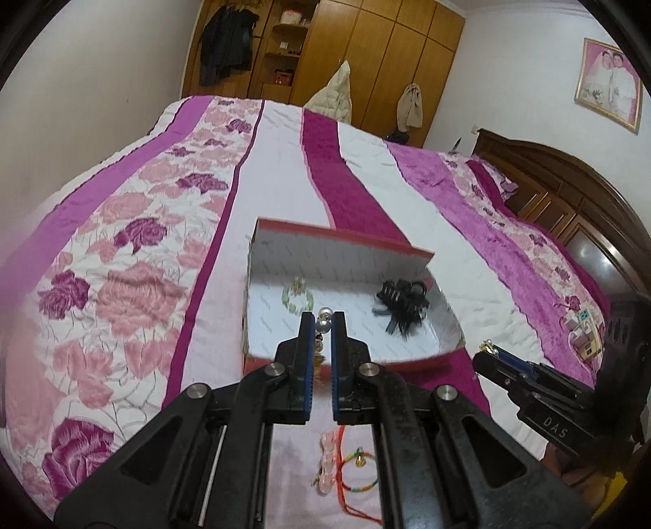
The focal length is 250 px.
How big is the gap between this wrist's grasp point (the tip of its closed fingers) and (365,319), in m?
0.212

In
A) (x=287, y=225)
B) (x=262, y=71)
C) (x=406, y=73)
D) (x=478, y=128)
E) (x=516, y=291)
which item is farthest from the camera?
(x=262, y=71)

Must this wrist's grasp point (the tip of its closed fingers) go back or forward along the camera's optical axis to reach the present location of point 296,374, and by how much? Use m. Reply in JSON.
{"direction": "back", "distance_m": 0.053}

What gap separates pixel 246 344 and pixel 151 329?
0.125m

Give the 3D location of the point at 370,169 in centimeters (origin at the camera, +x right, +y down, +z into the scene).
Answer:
(20.2, -37.3, 98.0)

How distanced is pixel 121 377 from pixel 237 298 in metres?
0.172

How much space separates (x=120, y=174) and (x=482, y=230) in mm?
1169

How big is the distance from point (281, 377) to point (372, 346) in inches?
9.61

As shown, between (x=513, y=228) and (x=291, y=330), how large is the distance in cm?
115.6

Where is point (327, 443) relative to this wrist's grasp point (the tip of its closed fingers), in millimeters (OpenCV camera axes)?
(6, 135, 54)

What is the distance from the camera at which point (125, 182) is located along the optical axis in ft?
1.365

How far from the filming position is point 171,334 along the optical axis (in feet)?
0.751

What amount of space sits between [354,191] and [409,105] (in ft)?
7.327

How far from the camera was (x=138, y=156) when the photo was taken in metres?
0.544

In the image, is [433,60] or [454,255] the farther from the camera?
[433,60]

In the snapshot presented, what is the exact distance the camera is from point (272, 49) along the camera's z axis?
6.721 feet

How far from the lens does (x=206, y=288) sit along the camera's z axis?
285 millimetres

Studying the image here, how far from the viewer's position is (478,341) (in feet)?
1.121

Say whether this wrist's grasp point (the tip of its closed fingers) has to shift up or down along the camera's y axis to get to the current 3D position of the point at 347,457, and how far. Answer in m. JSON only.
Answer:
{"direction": "down", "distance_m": 0.151}

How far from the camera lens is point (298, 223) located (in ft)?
0.985

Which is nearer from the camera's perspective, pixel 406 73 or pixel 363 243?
pixel 363 243

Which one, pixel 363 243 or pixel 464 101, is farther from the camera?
pixel 464 101

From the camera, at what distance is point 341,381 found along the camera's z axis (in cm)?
7.7

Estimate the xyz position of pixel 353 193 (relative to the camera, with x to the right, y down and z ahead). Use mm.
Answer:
(91, -184, 680)

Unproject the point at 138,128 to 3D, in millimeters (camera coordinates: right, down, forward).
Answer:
(-1692, -1212, 1613)

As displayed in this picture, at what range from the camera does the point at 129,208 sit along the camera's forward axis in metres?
0.349

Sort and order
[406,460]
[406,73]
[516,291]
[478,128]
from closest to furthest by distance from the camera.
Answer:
1. [406,460]
2. [516,291]
3. [478,128]
4. [406,73]
